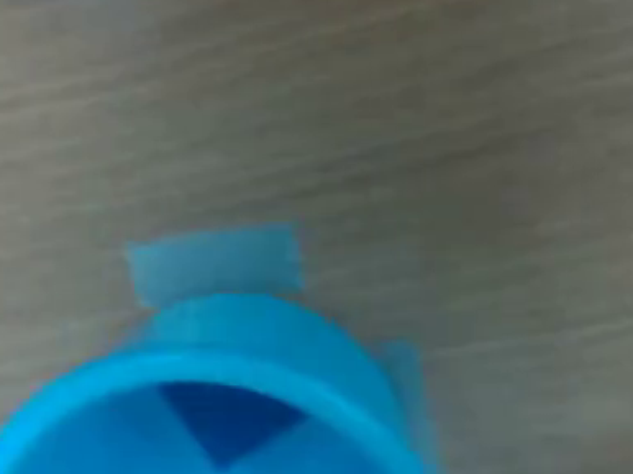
Are the camera and the point at (332, 471) separated by more than 580 millimetres? Yes or no? -> no
What's the range from the camera to the point at (227, 104), in mm? -> about 246 millimetres
camera to the point at (61, 364) distance pls
Answer in mm. -> about 263 millimetres
depth from camera for the point at (604, 404)
Answer in mm. -> about 257 millimetres
From the viewpoint of this shot, is the point at (560, 427) under 400 millimetres away? Yes or no? -> yes
What is the distance between the camera and the point at (330, 461), in mm? -> about 259 millimetres
How much is the distance from the point at (330, 461) to the point at (227, 104), in mm? -> about 95 millimetres
Guess how far the point at (177, 305) is from the lens. Answer in mm. -> about 253 millimetres
